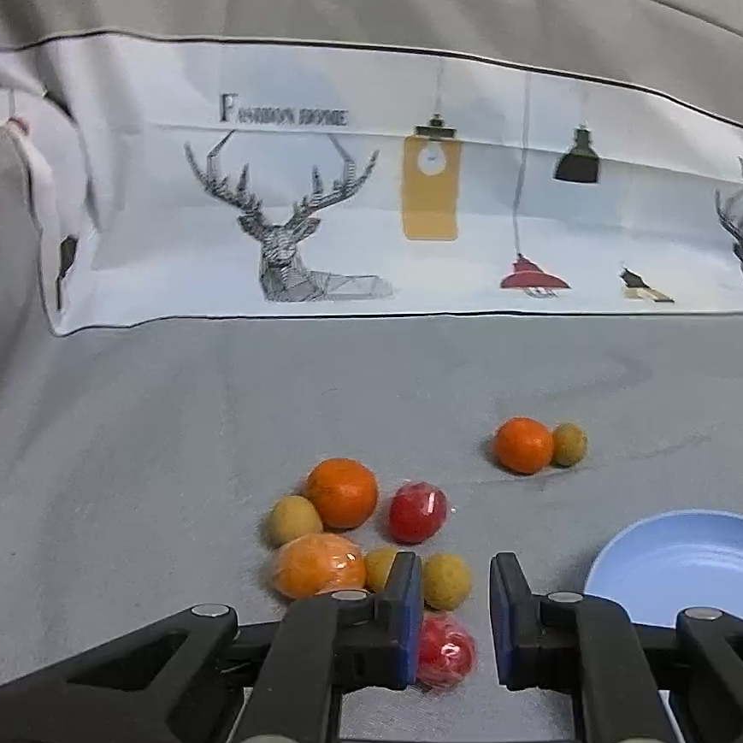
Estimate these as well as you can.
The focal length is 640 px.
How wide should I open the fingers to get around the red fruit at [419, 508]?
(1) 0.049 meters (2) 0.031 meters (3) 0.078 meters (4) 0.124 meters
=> 2
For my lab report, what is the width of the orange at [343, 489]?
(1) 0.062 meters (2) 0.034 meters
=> 2
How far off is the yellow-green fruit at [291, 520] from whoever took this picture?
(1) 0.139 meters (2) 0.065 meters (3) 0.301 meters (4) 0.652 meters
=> 3
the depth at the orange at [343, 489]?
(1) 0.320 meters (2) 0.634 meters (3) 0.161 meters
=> 1
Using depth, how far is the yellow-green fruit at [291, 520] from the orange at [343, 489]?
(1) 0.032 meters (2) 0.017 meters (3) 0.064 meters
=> 1
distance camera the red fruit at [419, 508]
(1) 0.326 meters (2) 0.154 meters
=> 1
